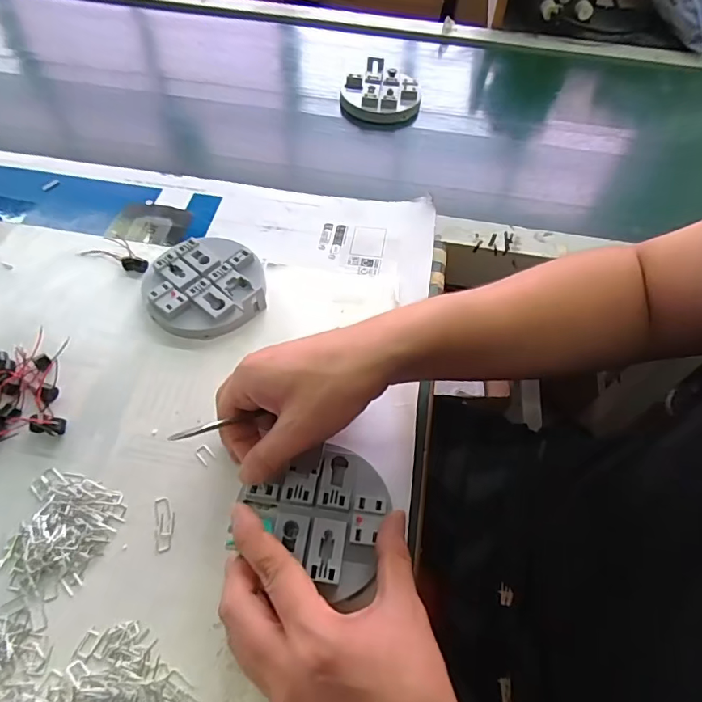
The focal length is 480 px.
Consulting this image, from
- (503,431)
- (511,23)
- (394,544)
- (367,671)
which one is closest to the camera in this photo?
(367,671)

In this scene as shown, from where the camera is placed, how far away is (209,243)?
44.1cm

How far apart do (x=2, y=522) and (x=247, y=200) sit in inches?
13.77

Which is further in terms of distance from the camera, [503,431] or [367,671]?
[503,431]

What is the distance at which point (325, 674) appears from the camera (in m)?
0.221

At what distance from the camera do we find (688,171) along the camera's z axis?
3.833 ft

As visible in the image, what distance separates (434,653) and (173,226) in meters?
0.421

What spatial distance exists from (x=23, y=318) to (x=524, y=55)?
0.754 m

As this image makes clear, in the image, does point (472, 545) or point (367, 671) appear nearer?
point (367, 671)

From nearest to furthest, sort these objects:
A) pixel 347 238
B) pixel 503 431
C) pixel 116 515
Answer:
pixel 116 515 → pixel 347 238 → pixel 503 431

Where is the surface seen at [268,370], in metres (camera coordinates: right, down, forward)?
(-0.049, 0.012, 0.286)

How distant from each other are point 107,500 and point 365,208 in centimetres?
35.1

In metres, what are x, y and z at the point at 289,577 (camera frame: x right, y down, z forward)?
(-0.032, 0.117, 0.250)

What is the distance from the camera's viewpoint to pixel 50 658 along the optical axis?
0.917 feet

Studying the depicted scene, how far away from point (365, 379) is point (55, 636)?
0.238 m

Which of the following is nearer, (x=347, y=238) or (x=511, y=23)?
(x=347, y=238)

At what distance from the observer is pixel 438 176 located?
5.335 ft

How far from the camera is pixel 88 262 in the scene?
0.446 meters

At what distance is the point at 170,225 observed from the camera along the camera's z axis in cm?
47.7

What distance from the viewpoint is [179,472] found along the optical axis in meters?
0.344

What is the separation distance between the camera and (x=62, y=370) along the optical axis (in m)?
0.379

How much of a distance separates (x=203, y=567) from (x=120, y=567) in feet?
0.171

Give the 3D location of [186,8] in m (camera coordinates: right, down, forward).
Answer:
(-0.262, -0.545, 0.770)
